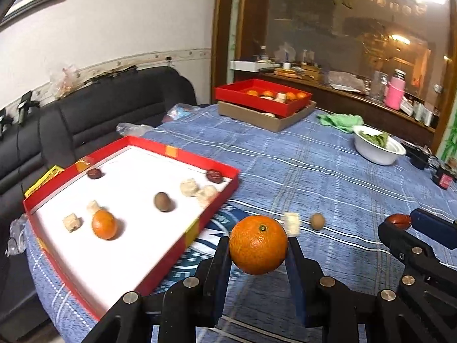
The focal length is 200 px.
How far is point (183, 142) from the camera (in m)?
0.419
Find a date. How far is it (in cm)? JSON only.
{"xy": [399, 220], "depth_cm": 12.9}
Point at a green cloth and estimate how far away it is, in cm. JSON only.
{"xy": [341, 121], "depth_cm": 58.9}
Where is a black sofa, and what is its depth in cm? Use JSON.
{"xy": [87, 115], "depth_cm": 77.9}
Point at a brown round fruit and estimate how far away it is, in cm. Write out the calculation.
Location: (163, 201)
Edge pixels: (156, 193), (169, 211)
Apparent size = sqrt((169 - 156)^2 + (211 - 193)^2) = 22 px
Physical size: about 2.7 cm
Distance = focal length * physical size / apparent size = 200 * 2.7 / 22 = 24.5 cm
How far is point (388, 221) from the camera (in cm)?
13.2
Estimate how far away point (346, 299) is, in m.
0.064
